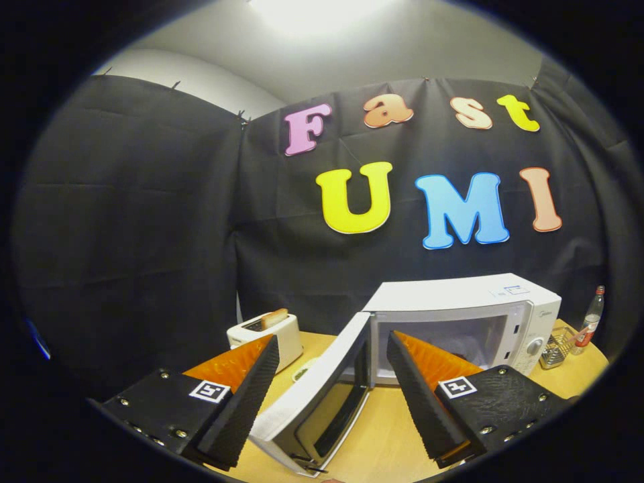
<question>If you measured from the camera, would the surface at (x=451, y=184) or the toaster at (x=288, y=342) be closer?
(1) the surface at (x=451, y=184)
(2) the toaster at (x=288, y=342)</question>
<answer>2</answer>
